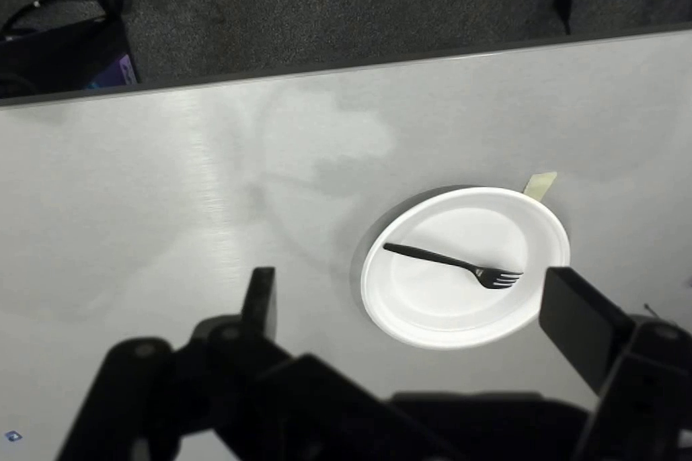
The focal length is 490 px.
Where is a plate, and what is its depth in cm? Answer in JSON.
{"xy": [477, 228], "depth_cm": 53.0}
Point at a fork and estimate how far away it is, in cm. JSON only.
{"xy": [452, 263], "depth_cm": 53.9}
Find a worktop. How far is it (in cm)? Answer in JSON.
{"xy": [147, 233], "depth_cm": 53.4}
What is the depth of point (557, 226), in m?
0.502
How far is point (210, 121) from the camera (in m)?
0.471
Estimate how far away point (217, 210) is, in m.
0.521
